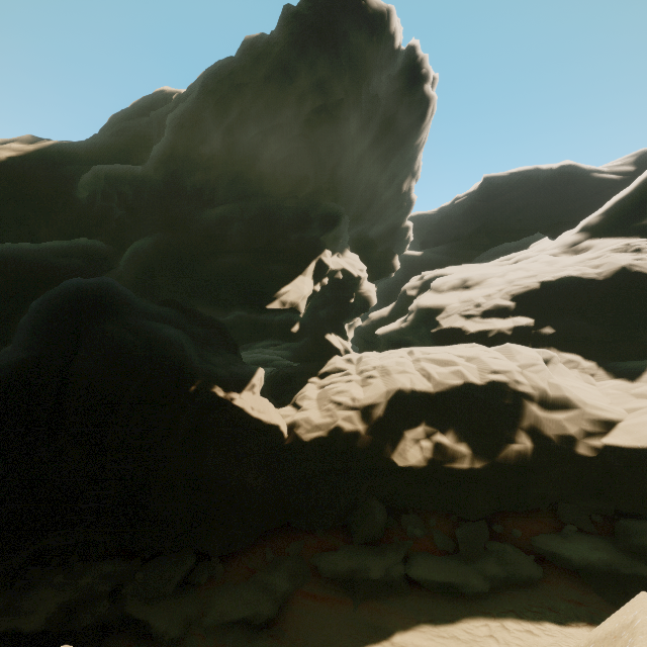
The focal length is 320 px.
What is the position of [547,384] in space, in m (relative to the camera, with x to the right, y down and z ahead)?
(8.96, 2.45, 12.94)

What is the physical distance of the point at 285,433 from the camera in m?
12.9

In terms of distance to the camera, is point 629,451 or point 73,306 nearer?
point 73,306

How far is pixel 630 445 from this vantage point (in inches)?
416

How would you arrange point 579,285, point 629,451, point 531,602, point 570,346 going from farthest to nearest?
point 579,285
point 570,346
point 629,451
point 531,602

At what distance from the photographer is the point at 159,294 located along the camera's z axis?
1538 cm

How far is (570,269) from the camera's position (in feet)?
67.4

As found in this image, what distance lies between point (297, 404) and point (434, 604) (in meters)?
8.32

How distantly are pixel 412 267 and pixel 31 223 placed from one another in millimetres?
39130

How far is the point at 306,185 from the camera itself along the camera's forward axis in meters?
19.9

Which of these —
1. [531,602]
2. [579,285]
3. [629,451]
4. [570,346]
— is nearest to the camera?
[531,602]

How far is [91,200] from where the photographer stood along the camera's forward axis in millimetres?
22219

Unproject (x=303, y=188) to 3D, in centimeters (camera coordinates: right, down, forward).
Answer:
(-121, -831, 1992)

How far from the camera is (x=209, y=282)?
14625mm

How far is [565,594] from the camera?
9070 millimetres

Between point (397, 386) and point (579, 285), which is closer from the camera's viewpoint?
point (397, 386)

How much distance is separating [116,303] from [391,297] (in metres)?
40.1

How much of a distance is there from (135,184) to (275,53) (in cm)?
1175

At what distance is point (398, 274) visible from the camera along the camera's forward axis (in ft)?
149

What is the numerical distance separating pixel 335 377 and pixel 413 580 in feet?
26.9

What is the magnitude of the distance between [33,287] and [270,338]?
10.5 metres

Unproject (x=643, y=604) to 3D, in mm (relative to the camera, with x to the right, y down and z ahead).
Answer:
(1029, 902, 1040)

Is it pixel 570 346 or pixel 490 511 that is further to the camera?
pixel 570 346
